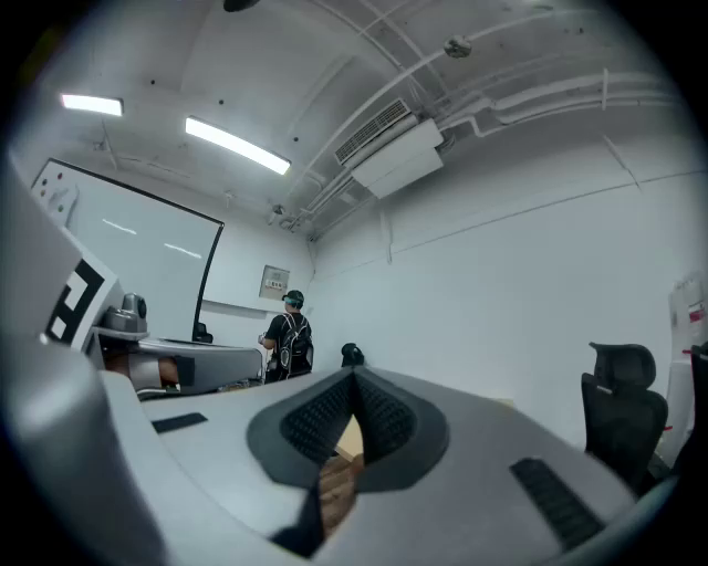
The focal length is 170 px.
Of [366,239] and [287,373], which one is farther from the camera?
[366,239]

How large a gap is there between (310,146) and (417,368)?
8.738ft

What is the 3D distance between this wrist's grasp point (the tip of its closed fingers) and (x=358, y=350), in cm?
177.9

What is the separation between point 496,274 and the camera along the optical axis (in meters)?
1.057

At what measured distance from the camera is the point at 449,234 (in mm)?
1395

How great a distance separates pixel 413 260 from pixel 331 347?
1.543 metres

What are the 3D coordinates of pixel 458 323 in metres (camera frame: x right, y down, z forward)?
(0.803, 0.327, 1.188)

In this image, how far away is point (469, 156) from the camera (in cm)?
134.5

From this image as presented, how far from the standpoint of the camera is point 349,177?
72.74 inches

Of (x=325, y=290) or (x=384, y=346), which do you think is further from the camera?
(x=325, y=290)

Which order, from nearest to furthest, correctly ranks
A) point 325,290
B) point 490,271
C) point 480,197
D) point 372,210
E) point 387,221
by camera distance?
point 490,271
point 480,197
point 387,221
point 372,210
point 325,290

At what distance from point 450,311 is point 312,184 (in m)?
2.312

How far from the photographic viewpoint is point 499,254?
3.481 feet

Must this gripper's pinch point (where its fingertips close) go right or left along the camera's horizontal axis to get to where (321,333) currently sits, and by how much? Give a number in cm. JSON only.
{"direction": "left", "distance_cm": 53.1}

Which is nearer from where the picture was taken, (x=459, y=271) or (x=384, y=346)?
(x=459, y=271)

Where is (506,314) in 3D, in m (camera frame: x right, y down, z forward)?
(1.066, 0.231, 0.951)

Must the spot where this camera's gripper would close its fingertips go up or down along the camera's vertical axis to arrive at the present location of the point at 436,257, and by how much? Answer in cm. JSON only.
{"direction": "up", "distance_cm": 28.8}

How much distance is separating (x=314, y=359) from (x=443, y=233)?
94.11 inches

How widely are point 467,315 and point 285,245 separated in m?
2.770

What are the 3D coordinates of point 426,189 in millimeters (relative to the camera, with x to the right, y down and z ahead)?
(787, -1061, 1680)

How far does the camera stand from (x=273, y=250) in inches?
101.12

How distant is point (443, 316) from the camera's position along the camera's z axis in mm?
1288

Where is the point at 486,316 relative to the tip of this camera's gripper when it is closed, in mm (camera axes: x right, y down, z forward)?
(967, 204, 944)

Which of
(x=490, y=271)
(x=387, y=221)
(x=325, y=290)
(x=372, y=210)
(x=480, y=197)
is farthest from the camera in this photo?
(x=325, y=290)

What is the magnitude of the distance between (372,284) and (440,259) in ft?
2.659

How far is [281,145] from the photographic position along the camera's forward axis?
5.153 feet

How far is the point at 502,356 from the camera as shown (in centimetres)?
89.5
